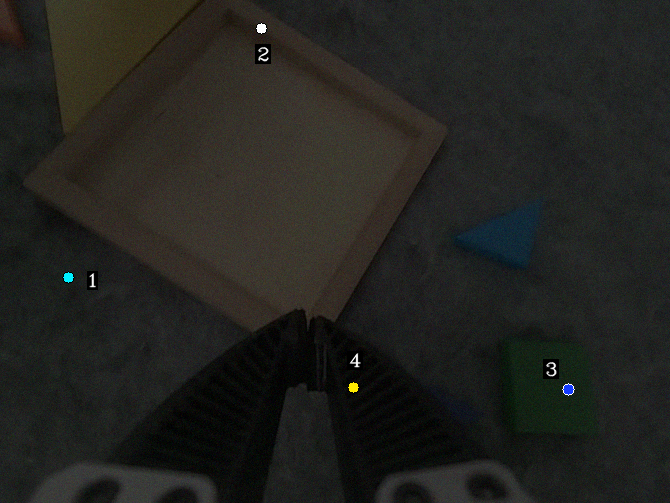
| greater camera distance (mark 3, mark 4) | mark 3 |
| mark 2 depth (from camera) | 8.3 inches |
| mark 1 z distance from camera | 6.7 inches |
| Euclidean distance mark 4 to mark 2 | 6.8 inches |
